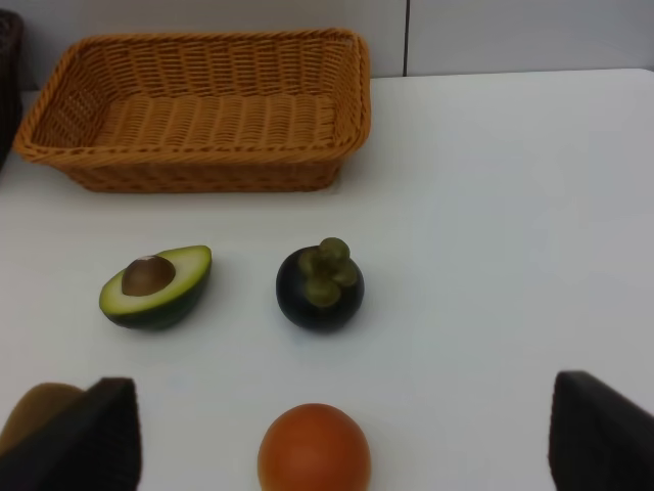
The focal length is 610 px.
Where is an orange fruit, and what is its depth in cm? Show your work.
Pixel: (312, 452)
Edge pixels: (260, 447), (368, 447)
Span in the image = 368 - 260 = 108 px
Actual span ≈ 6.2 cm
Distance from the camera = focal length * actual span / span in the image = 610 * 6.2 / 108 = 35.0 cm
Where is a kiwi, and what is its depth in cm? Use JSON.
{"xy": [32, 407], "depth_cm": 36.9}
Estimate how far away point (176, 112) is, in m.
0.659
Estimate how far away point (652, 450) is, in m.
0.088
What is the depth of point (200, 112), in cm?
65.6
